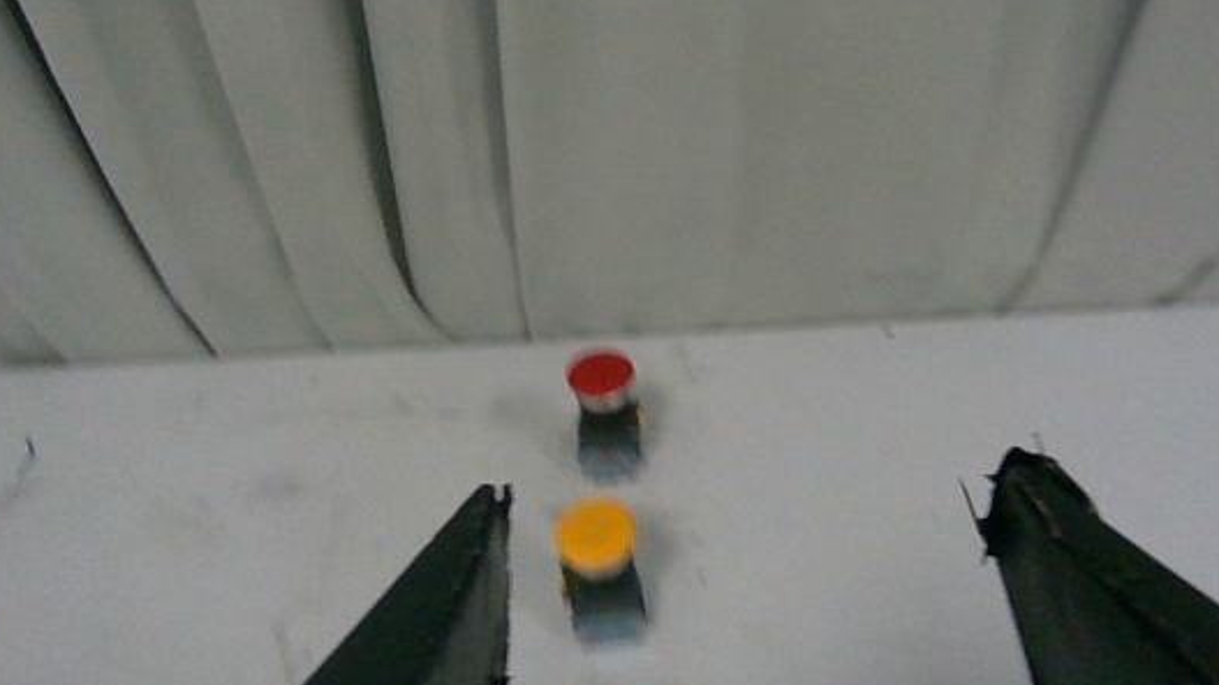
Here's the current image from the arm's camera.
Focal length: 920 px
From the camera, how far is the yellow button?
16.8 in.
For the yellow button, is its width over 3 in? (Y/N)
N.
